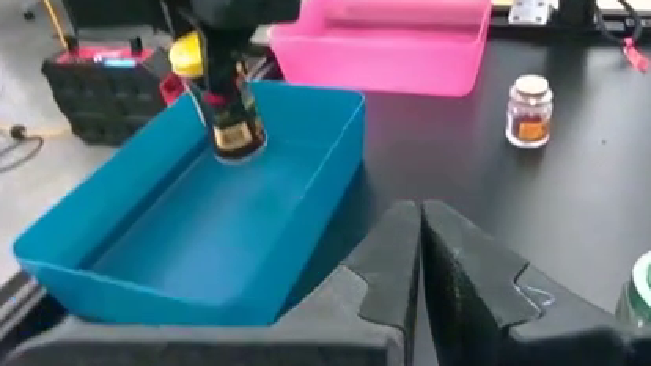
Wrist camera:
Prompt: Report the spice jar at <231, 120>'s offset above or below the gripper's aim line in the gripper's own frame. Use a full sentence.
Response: The up/down move of the end effector in its own frame that lines it up with the spice jar at <231, 120> is 7.9 cm down.

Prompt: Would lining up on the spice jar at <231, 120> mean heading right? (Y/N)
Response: N

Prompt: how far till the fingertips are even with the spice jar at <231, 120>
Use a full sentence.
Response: For the fingertips to be even with the spice jar at <231, 120>, the arm must advance 30.3 cm.

